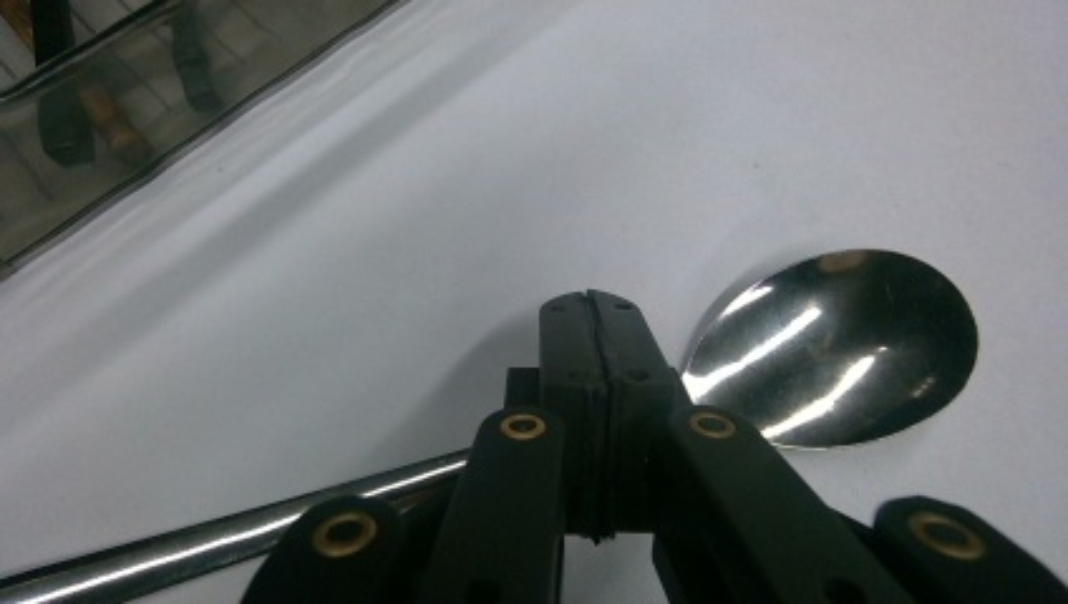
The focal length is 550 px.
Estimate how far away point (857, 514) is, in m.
0.107
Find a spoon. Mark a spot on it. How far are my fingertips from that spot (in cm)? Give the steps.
Where the fingertips would meet: at (580, 337), depth ≈ 11.4 cm
Spoon: at (832, 356), depth ≈ 11.2 cm
Forward = object depth − fingertip depth = 11.2 − 11.4 = -0.2 cm
Right of the fingertips ≈ 5.2 cm
Down from the fingertips ≈ 0.4 cm
Total distance = √(forward² + right² + down²) = √((-0.2)² + 5.2² + 0.4²) = 5.2 cm
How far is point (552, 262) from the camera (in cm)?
12.5
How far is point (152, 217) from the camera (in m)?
0.126
